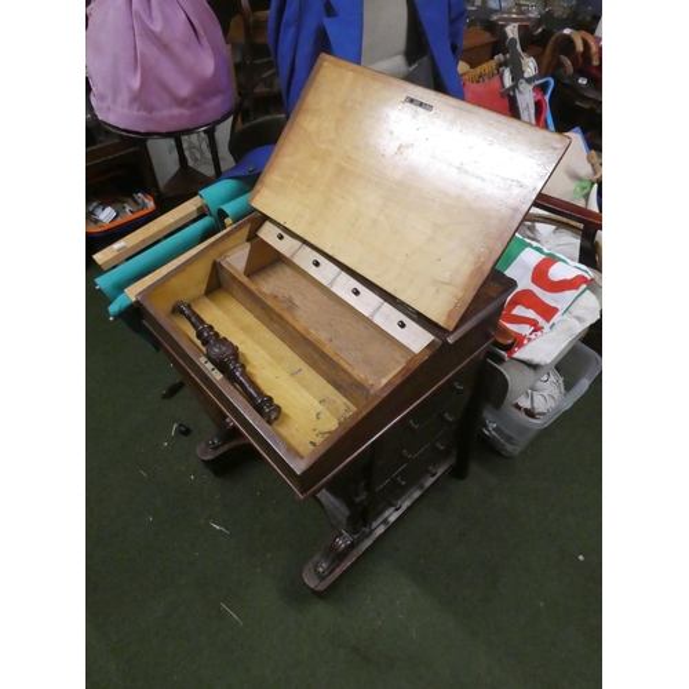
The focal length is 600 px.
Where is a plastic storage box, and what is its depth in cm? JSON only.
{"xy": [527, 427], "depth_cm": 153.7}
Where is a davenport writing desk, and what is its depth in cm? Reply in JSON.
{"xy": [357, 296], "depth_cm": 108.7}
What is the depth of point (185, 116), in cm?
132.6
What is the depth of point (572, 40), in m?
2.051
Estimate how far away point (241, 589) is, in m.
1.474
